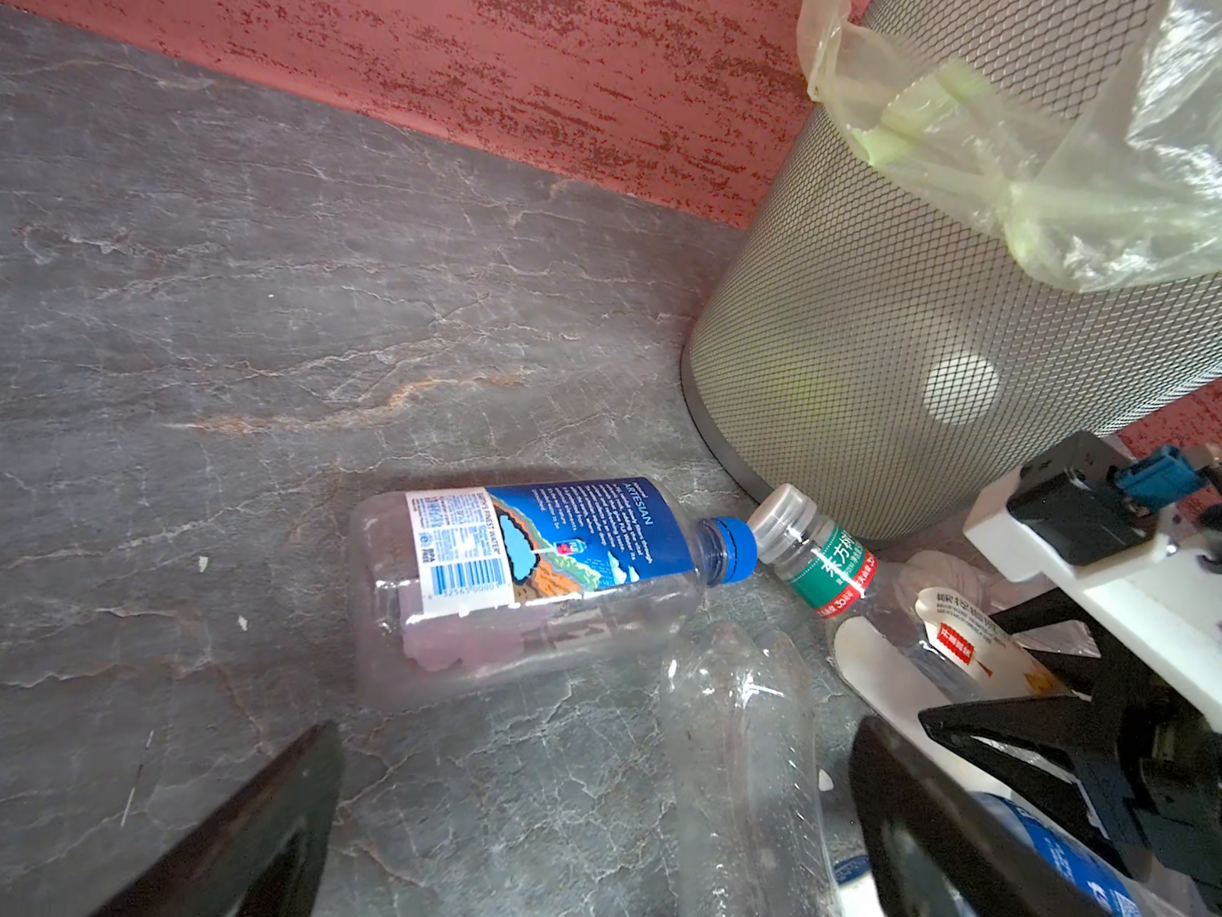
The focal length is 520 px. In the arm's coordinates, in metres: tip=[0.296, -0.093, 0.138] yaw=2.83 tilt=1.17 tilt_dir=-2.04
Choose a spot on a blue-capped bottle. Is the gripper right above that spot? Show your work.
Blue-capped bottle: at (506, 584)
Where the gripper would land: (468, 829)
Error right in the picture ≈ -0.008 m (measured in the arm's xy plane; from this camera angle, the point appears right of the landing spot)
Error up in the picture ≈ 0.057 m
Picture right, in the arm's axes = (cos(yaw), sin(yaw)) = (cos(2.83), sin(2.83)) = (-0.952, 0.307)
Picture up, in the arm's axes = (-sin(yaw), cos(yaw)) = (-0.307, -0.952)
Move = error right * picture right + error up * picture up = -0.008 * (-0.952, 0.307) + 0.057 * (-0.307, -0.952) = (-0.010, -0.057) m
Goal = tip + move = (0.296, -0.093) + (-0.010, -0.057) = (0.286, -0.150) m
Distance to move = sqrt((-0.010)^2 + (-0.057)^2) = 0.058 m
Lined up (within 0.02 m)? 0.058 >= 0.02, so no
